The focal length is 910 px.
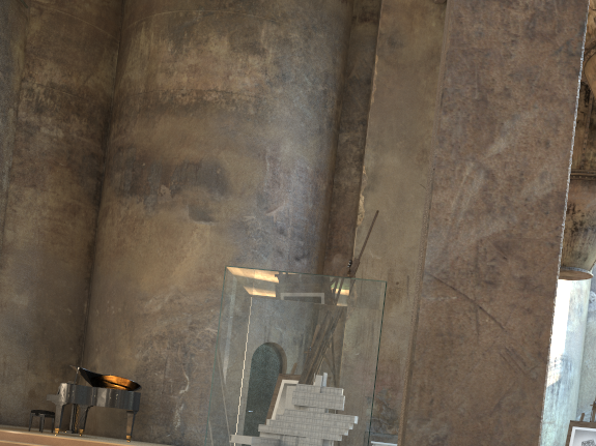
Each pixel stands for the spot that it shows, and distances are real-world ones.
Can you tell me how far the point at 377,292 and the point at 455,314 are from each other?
149 feet

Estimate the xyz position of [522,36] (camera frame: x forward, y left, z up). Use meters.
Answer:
(4.46, -1.03, 0.83)

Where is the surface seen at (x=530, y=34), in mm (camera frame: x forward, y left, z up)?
(4454, -1063, 841)

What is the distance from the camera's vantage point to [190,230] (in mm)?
18298

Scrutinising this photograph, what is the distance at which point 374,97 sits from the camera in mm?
11782

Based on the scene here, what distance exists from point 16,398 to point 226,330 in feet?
89.4

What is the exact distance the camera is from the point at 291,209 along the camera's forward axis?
1900cm

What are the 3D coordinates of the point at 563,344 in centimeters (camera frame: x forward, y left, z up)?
(1800, -526, -237)

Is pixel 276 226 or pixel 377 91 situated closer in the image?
pixel 377 91

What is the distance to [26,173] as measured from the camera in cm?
1923

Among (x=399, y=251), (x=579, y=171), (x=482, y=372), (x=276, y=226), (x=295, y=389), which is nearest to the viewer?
(x=482, y=372)

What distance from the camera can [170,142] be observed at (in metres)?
18.8

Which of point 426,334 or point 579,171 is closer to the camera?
point 426,334

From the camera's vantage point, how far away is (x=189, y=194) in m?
18.5

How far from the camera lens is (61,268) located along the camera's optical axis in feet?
63.7

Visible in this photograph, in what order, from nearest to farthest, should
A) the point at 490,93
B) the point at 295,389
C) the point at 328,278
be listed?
the point at 490,93 → the point at 295,389 → the point at 328,278

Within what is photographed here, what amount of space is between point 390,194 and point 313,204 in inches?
316

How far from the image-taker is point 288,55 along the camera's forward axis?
1939cm

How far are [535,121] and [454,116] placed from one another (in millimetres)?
366

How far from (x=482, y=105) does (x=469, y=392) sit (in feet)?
4.35

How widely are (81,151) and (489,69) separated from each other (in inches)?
654

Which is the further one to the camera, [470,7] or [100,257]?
[100,257]

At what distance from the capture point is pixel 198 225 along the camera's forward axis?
18.3 m
